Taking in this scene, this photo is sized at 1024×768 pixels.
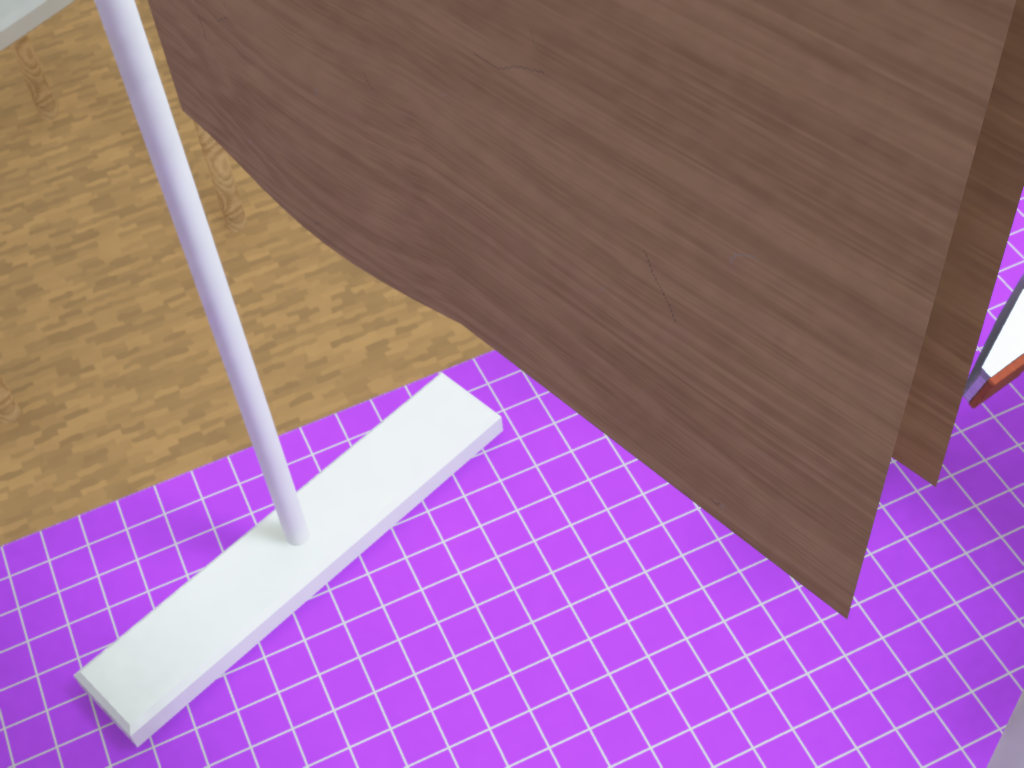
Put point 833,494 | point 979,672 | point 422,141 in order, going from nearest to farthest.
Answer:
point 833,494 < point 422,141 < point 979,672

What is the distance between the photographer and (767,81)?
0.159 m

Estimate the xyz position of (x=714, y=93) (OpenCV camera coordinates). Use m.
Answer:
(0.024, -0.034, 0.167)

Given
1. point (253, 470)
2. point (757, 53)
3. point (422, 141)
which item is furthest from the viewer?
point (253, 470)

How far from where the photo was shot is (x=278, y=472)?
43.6 cm

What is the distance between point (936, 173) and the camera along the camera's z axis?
0.149 metres

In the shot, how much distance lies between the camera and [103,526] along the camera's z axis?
492mm

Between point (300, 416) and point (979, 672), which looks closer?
point (979, 672)

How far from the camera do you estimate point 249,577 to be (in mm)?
462

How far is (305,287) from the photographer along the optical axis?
179.0 cm

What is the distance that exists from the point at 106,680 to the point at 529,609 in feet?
0.437

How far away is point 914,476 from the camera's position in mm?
483

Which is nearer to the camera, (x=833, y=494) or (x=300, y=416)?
(x=833, y=494)

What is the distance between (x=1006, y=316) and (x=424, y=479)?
0.198 metres

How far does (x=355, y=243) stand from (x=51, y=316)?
1.624 m

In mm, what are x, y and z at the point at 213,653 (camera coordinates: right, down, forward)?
(-93, 84, 446)

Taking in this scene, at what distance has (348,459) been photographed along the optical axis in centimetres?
48.8

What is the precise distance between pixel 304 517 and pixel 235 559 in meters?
0.027

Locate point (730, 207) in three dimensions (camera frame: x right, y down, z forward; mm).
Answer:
(27, -22, 177)

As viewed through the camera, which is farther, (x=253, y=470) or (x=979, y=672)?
(x=253, y=470)

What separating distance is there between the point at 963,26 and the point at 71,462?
161.1cm

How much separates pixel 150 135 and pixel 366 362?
138.3cm

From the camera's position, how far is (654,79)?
0.173m
